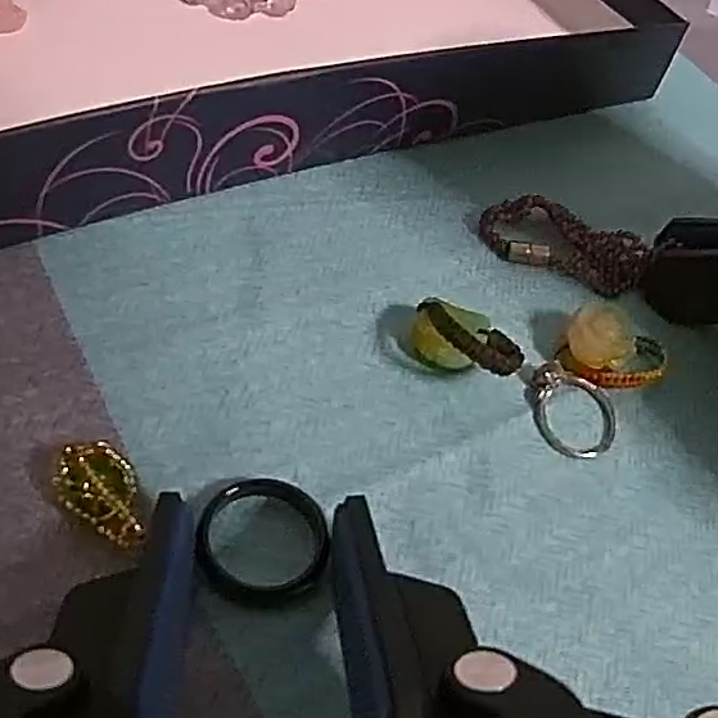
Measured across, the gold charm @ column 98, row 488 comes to 0.015m.
